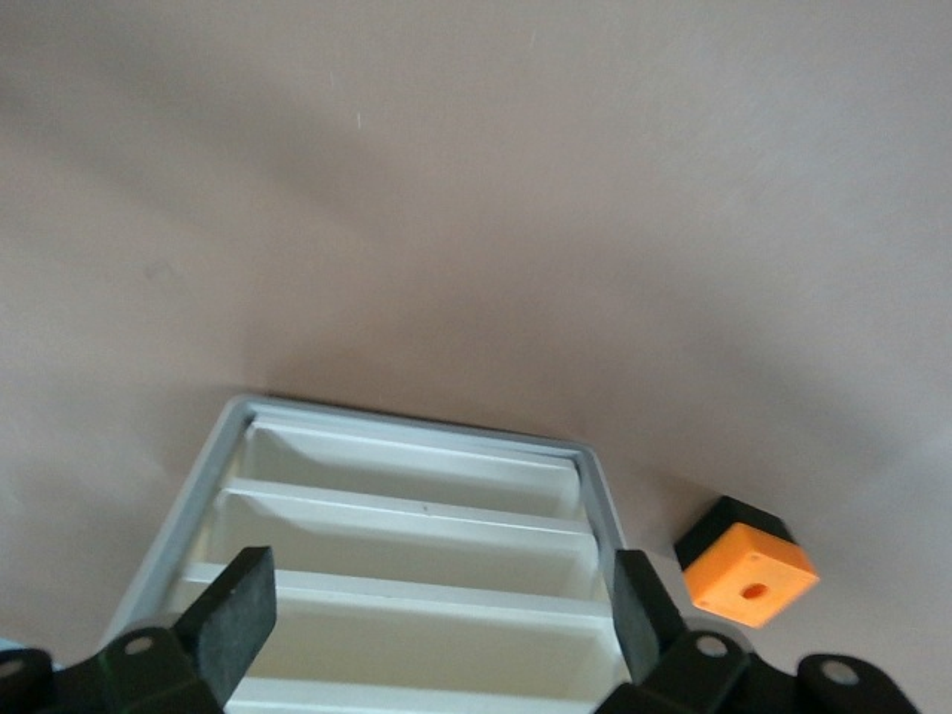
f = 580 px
Say whether the arm needs to shift left or right to align with the yellow button. Reply in plain English. Right, no doubt.
The yellow button: how far in front of the fingers, along the direction the hand points, in cm? Reply in plain English. About 28.9 centimetres.
